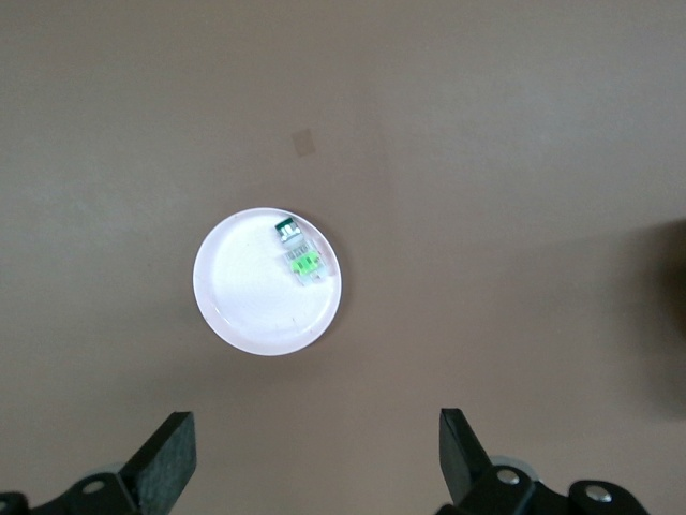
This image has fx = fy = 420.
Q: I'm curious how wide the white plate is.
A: 0.186 metres.
